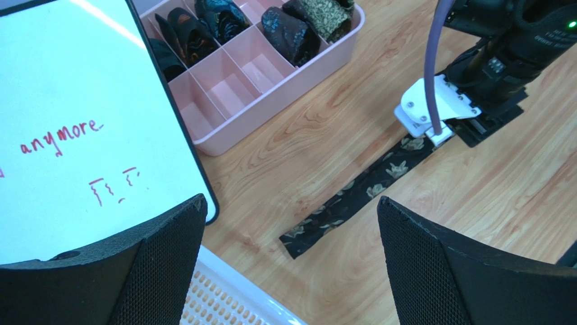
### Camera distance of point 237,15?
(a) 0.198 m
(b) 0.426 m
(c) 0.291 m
(b) 0.426 m

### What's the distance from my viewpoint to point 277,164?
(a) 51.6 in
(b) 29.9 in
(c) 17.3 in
(c) 17.3 in

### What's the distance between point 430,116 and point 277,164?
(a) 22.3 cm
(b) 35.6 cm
(a) 22.3 cm

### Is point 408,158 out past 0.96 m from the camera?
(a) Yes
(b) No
(b) No

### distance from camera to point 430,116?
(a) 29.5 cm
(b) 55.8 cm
(a) 29.5 cm

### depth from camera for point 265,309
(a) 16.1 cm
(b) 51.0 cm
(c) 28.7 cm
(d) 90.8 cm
(c) 28.7 cm

